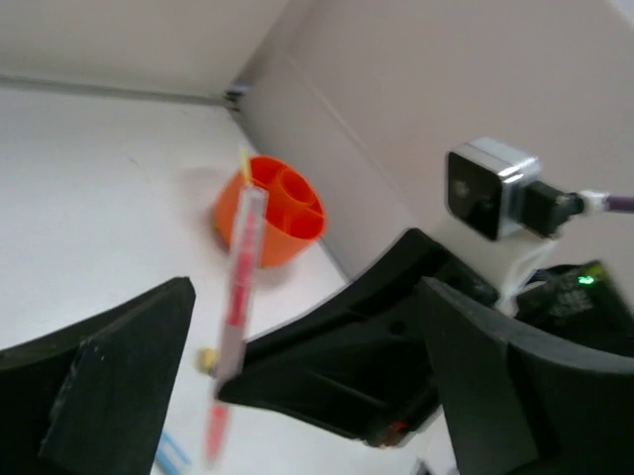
true distance the spot at <122, 127> to the spot at <291, 249> (cm):
29.9
true distance the spot at <217, 224> to the spot at <38, 265> (cm):
22.1
proximity winner the spot at <425, 401> vs the spot at <122, 127>:
spot at <425, 401>
front-most of the spot at <38, 265>, the spot at <217, 224>:
spot at <38, 265>
the spot at <617, 98> depth estimate (cm):
51.8
viewer distance to the spot at <582, 101> (cm):
53.8
the spot at <291, 249> camera range (cm):
53.5
true distance the spot at <617, 98> to the spot at <582, 101> (cm):
3.9
